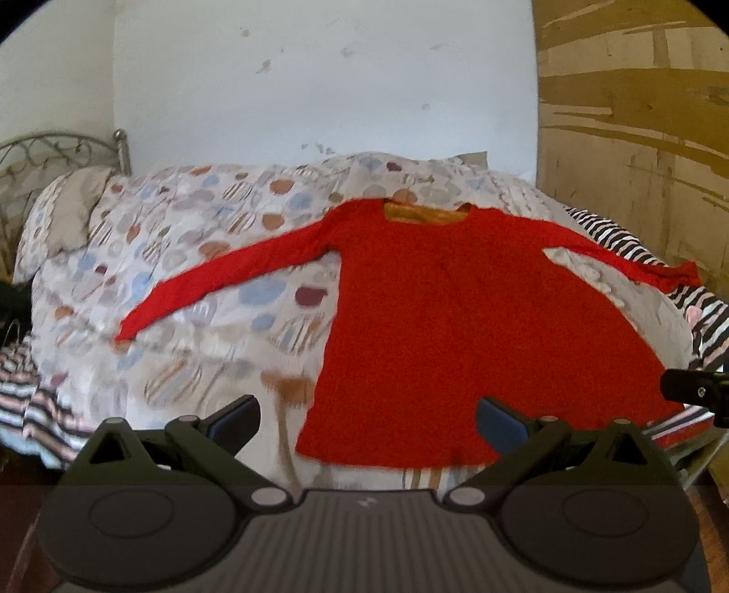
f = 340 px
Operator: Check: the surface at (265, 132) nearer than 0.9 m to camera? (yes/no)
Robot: No.
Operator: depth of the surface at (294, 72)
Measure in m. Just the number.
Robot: 1.30
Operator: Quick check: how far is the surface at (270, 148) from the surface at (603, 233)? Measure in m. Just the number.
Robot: 1.50
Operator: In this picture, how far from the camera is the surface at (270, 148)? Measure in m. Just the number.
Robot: 1.51
